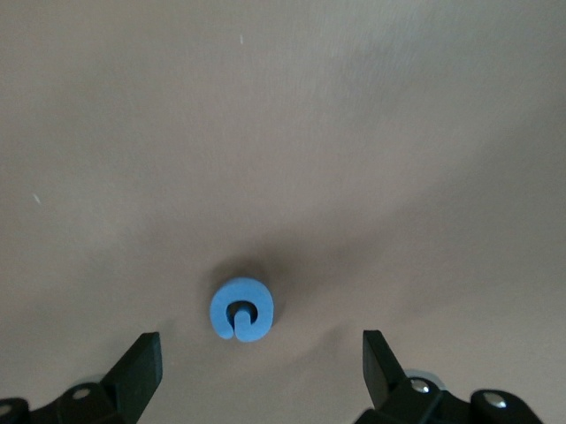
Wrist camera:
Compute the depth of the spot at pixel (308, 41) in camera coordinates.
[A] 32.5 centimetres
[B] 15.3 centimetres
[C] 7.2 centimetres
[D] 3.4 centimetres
[B]

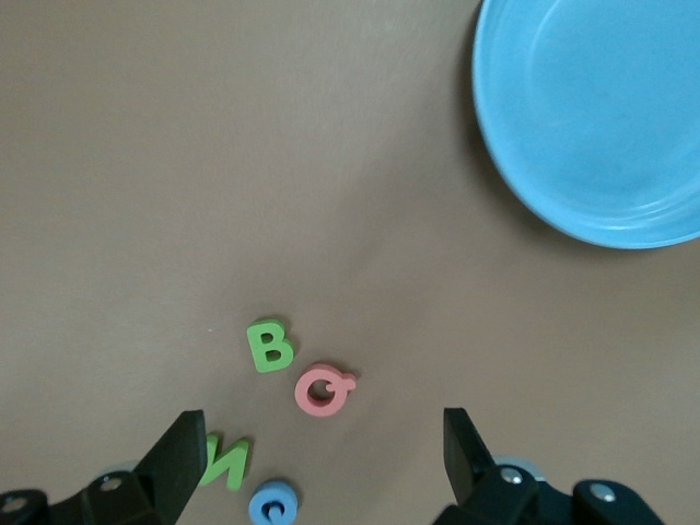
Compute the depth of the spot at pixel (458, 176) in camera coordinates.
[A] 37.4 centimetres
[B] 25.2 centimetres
[B]

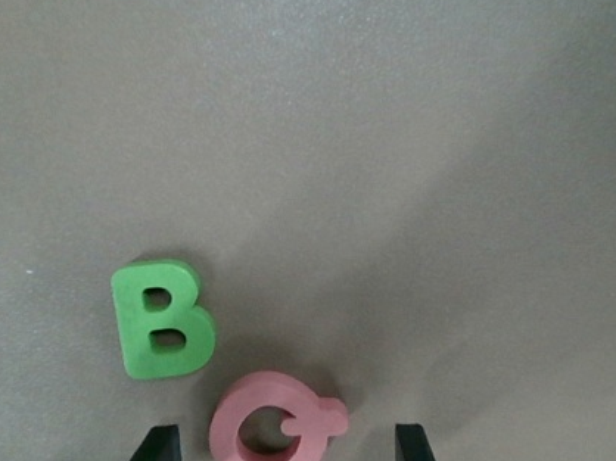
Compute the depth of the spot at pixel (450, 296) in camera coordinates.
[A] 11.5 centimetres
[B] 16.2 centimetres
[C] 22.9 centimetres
[B]

